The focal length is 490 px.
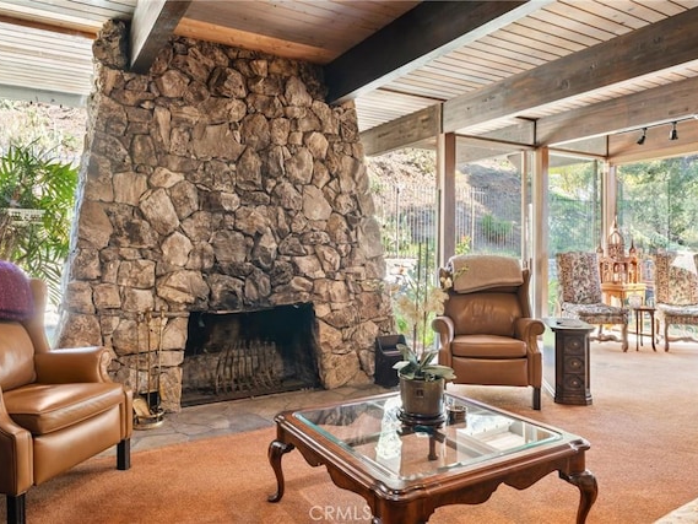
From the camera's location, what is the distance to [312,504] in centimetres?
213

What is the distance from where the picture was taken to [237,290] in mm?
3735

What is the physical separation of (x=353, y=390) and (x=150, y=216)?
80.6 inches

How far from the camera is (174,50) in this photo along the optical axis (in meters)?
3.53

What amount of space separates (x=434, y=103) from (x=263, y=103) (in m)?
1.95

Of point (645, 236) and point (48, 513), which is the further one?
point (645, 236)

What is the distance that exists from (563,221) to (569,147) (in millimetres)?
920

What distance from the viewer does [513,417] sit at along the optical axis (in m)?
2.19

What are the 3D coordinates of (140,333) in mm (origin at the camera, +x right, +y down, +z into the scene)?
(-1447, 493, 3373)

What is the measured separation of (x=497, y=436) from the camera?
201 centimetres

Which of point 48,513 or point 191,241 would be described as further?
point 191,241

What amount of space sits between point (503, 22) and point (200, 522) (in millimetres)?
2781

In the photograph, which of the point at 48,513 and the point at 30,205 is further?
the point at 30,205

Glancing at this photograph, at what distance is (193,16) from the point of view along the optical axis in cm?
322

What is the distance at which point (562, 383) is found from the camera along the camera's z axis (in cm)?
362

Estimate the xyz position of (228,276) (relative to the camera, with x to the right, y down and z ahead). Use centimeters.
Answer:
(-91, 11, 371)

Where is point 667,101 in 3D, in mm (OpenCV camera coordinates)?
(2969, -1498, 4674)

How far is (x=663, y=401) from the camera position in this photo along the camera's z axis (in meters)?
3.67

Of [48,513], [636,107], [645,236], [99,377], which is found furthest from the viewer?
[645,236]

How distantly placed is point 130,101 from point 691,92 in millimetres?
4727

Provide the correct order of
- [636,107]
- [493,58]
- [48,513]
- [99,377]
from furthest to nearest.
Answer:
[636,107]
[493,58]
[99,377]
[48,513]

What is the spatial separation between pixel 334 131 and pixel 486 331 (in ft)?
6.84

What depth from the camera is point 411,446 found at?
1.93m
